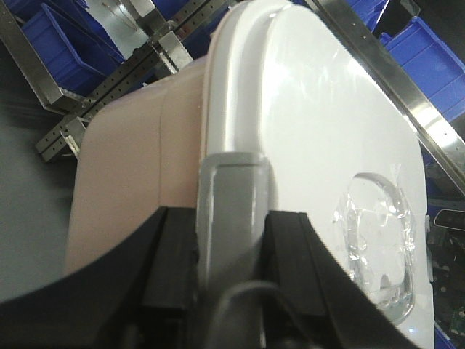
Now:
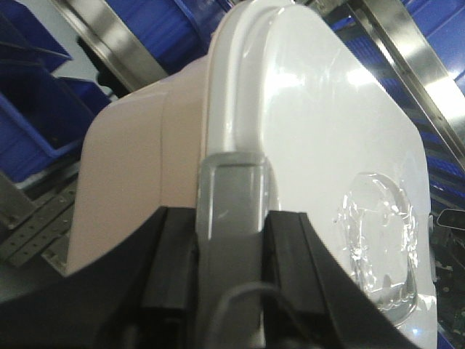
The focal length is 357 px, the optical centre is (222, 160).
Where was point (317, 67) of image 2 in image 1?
[315, 69]
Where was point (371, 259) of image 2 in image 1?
[369, 259]
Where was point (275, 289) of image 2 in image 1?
[275, 288]
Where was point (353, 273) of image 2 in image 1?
[352, 273]
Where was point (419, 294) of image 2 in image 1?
[416, 294]
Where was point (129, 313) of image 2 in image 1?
on the gripper
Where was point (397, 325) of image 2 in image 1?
[396, 325]
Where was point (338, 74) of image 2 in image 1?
[336, 75]
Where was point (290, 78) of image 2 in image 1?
[289, 80]
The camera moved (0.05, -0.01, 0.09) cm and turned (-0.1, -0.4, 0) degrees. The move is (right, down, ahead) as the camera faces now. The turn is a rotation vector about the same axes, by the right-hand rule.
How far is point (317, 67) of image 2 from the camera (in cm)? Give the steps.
Same point in image 1: (315, 69)
Lens distortion: small
Without the rotation = (315, 69) rotated by (0.1, 0.4, 0) degrees = (318, 68)
Shift in x = 318 - 317 = 1 px, too small to triangulate
Depth: about 16.7 cm
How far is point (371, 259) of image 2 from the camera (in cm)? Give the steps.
Same point in image 1: (369, 259)
Lens distortion: small
Without the rotation = (369, 259) rotated by (0.1, 0.4, 0) degrees = (372, 259)
Shift in x = 372 - 371 = 1 px, too small to triangulate
Depth: about 21.3 cm
